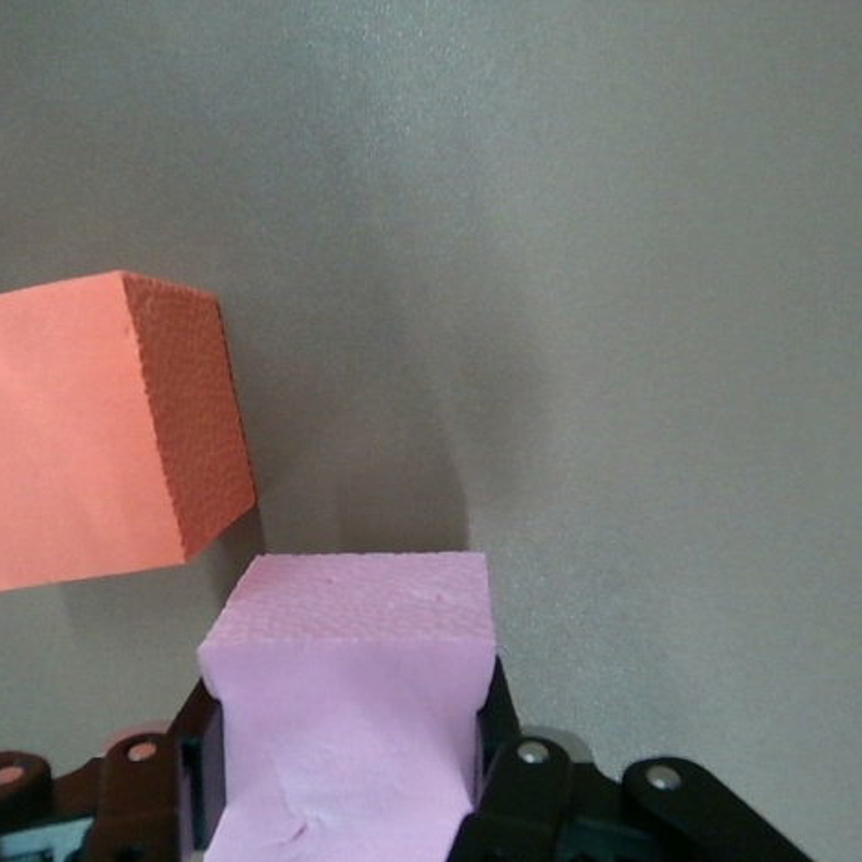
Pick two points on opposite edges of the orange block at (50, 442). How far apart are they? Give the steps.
Actual size ≈ 5.9 cm
Opposite edges: (22, 290), (76, 579)
Size in pixels = √((76 - 22)² + (579 - 290)²) = 294 px
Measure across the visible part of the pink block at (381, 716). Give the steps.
Actual size ≈ 4.6 cm
Opposite edges: (224, 720), (473, 715)
Size in pixels = √((473 - 224)² + (720 - 715)²) = 249 px
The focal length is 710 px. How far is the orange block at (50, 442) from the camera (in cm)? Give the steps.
Distance from the camera = focal length × actual size / size in pixels = 710 × 5.9 / 294 = 14.2 cm
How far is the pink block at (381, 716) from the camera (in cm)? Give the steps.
Distance from the camera = focal length × actual size / size in pixels = 710 × 4.6 / 249 = 13.1 cm
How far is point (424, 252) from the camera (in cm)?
19.2
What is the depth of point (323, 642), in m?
0.13
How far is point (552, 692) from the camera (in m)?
0.21
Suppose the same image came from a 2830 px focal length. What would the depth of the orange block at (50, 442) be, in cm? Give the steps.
Distance from the camera = focal length × actual size / size in pixels = 2830 × 5.9 / 294 = 56.8 cm
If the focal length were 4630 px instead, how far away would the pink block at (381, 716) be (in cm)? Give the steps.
Distance from the camera = focal length × actual size / size in pixels = 4630 × 4.6 / 249 = 85.5 cm
